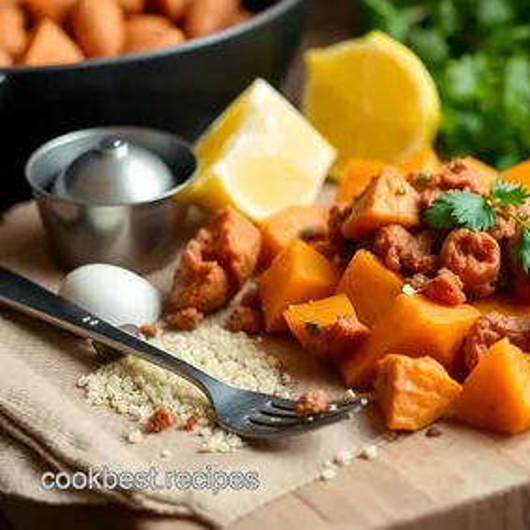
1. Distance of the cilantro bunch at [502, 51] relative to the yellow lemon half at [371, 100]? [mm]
~93 millimeters
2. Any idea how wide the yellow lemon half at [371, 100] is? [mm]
~68 millimeters
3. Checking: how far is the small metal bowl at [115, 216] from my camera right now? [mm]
~1109 millimeters
